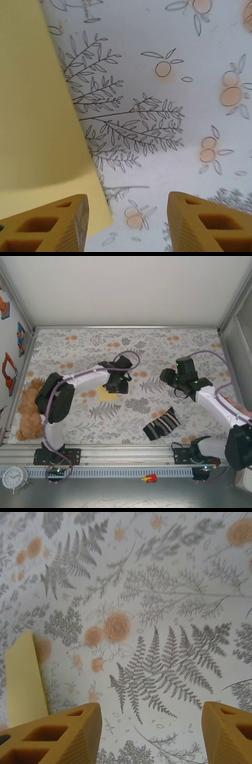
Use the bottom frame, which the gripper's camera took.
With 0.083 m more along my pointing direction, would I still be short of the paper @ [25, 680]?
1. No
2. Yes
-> 2. Yes
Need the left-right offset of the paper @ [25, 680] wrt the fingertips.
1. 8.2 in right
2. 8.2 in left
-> 2. 8.2 in left
